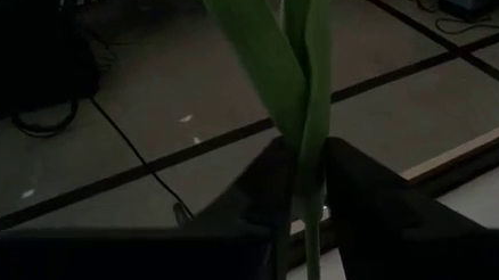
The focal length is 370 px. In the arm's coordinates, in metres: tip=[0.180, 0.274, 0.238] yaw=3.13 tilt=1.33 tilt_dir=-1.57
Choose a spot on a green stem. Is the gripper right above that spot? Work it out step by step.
Green stem: at (308, 112)
Going straight down, the gripper lands at: (311, 157)
Gap right in the picture ~ -0.001 m
Gap up in the picture ~ 0.000 m
Picture right, in the arm's axes = (cos(yaw), sin(yaw)) = (cos(3.13), sin(3.13)) = (-1.000, 0.012)
Picture up, in the arm's axes = (-sin(yaw), cos(yaw)) = (-0.012, -1.000)
Move = gap right * picture right + gap up * picture up = -0.001 * (-1.000, 0.012) + 0.000 * (-0.012, -1.000) = (0.001, 0.000) m
New position = tip + move = (0.180, 0.274) + (0.001, 0.000) = (0.181, 0.274) m
Distance to move = sqrt(0.001**2 + 0.000**2) = 0.001 m
Lined up (within 0.02 m)? 0.001 < 0.02, so yes
